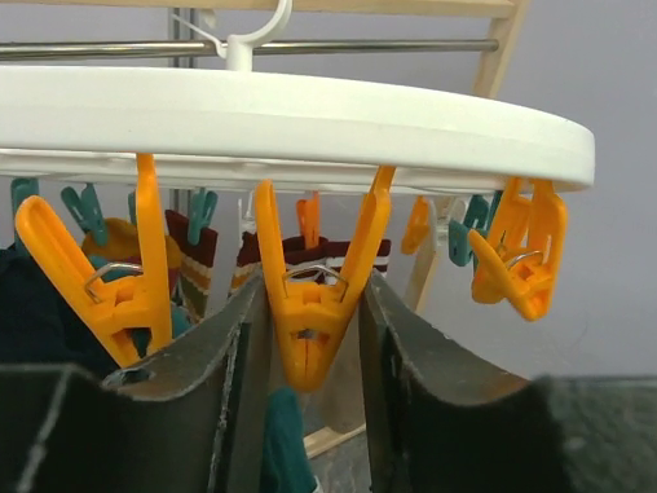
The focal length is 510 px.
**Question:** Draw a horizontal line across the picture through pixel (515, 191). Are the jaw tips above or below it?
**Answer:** below

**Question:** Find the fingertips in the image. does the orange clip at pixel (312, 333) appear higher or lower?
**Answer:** lower

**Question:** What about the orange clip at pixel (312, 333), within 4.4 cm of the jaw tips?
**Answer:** yes

